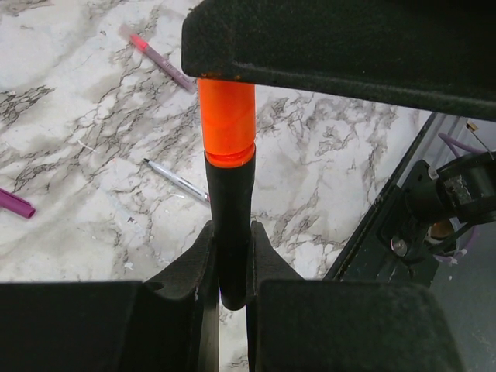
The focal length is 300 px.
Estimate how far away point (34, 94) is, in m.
0.321
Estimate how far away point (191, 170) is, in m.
0.365
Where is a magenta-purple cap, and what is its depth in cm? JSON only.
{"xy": [11, 201], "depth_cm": 27.3}
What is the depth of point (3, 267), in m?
0.262
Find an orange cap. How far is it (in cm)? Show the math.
Location: (226, 101)
Endpoints: (202, 123), (254, 122)
Size in pixels = √((254 - 202)² + (123 - 122)²) = 52 px
Physical size ≈ 1.5 cm
Distance = focal length · physical size / size in pixels = 300 · 1.5 / 52 = 8.7 cm
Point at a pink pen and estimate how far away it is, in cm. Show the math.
Location: (126, 31)
Endpoints: (120, 26), (192, 88)
Size in pixels = √((192 - 120)² + (88 - 26)²) = 95 px
Physical size ≈ 12.3 cm
Distance = focal length · physical size / size in pixels = 300 · 12.3 / 95 = 38.8 cm
